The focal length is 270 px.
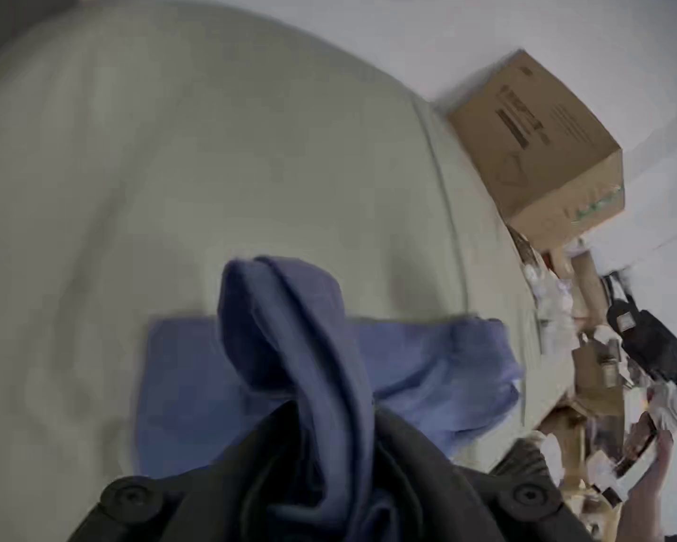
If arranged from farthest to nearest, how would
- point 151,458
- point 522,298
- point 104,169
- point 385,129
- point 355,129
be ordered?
1. point 522,298
2. point 385,129
3. point 355,129
4. point 104,169
5. point 151,458

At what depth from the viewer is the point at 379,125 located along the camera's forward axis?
0.501 m

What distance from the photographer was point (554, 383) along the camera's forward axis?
2.216 ft

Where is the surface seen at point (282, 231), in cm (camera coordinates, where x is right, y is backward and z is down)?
(-5.4, -25.2, -3.8)

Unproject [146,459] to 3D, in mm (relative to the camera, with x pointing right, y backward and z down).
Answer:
(-121, -112, 119)

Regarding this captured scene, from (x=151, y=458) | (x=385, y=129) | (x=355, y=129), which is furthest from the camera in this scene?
(x=385, y=129)

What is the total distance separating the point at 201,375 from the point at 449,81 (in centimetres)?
122.2

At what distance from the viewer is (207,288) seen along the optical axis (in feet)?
0.619

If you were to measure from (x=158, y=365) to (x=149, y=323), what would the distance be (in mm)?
30

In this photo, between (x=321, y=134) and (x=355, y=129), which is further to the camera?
(x=355, y=129)

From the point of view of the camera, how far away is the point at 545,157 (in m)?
0.662

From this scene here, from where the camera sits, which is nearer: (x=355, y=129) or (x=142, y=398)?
(x=142, y=398)

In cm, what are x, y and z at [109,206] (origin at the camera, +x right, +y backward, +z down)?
(-18.2, -16.0, -5.3)

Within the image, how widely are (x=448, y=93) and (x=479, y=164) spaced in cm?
35.1

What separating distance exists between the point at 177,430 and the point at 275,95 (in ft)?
1.392

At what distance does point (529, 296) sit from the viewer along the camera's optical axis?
700 millimetres

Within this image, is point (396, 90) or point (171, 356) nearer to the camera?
point (171, 356)

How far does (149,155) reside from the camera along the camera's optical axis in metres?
0.195

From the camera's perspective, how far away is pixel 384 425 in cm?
7.3

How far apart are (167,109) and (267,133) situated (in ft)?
0.412

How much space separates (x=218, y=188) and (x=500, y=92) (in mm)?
1156

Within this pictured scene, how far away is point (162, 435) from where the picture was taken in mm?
126

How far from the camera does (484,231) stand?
2.105 feet
